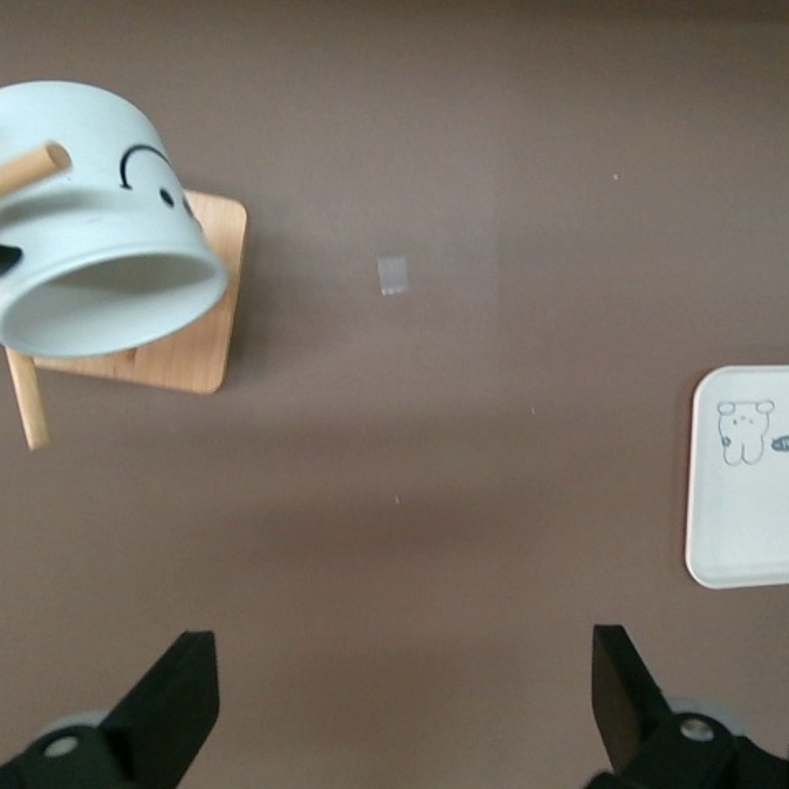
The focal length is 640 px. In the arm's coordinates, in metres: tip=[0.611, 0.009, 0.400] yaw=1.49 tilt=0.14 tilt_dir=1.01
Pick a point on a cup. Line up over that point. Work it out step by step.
Cup: at (94, 222)
Going straight down, the gripper lands at: (378, 403)
Offset right in the image: about -0.107 m
Offset up in the image: about 0.119 m
Image right, in the arm's axes = (cos(yaw), sin(yaw)) = (cos(1.49), sin(1.49)) = (0.081, 0.997)
Image up, in the arm's axes = (-sin(yaw), cos(yaw)) = (-0.997, 0.081)
Move = offset right * image right + offset up * image up = -0.107 * (0.081, 0.997) + 0.119 * (-0.997, 0.081) = (-0.127, -0.097) m
Goal = tip + move = (0.611, 0.009) + (-0.127, -0.097) = (0.484, -0.088) m
Distance to move = sqrt((-0.127)^2 + (-0.097)^2) = 0.160 m
Already lined up (within 0.02 m)? 0.160 >= 0.02, so no
